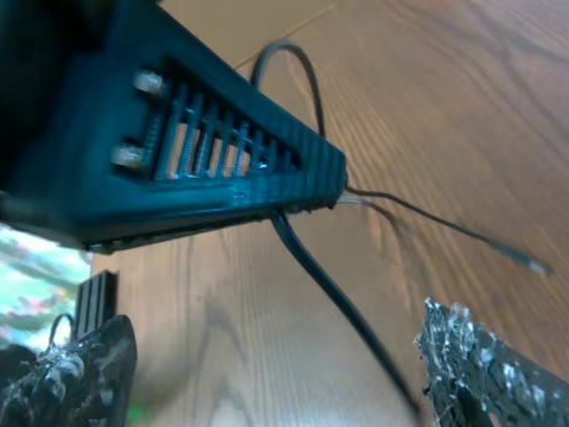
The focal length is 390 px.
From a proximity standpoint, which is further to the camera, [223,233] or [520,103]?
[223,233]

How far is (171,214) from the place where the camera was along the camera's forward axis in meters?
0.10

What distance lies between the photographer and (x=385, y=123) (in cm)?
51.3

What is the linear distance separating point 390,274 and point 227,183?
330 millimetres

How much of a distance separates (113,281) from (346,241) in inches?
14.96

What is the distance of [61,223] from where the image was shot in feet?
0.28

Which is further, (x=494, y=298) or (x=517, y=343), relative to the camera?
(x=494, y=298)

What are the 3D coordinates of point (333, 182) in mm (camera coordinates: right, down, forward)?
(15, -9, 116)

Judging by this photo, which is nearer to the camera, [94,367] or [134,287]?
[94,367]

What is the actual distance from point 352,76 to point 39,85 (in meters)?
0.56

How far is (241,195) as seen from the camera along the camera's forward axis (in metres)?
0.10

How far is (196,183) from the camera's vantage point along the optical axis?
3.97 inches

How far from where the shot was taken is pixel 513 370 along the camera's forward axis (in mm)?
68

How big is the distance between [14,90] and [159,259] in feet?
1.72

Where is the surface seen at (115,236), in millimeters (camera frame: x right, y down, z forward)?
(-43, 6, 95)

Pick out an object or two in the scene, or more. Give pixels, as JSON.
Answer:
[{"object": "black cable", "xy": [337, 301]}]

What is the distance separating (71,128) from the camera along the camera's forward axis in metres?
0.09

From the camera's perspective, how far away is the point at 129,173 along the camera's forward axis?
9.5cm
